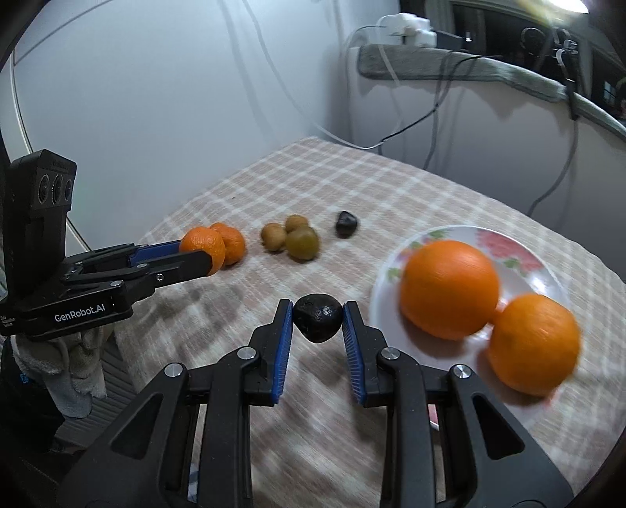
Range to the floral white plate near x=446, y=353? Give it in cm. 13.9 centimeters
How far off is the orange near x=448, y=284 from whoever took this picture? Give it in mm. 117 millimeters
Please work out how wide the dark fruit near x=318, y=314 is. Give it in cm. 2.3 centimeters
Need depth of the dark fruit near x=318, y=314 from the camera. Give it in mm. 108 millimeters
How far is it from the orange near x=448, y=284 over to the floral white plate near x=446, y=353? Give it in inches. 2.5 inches
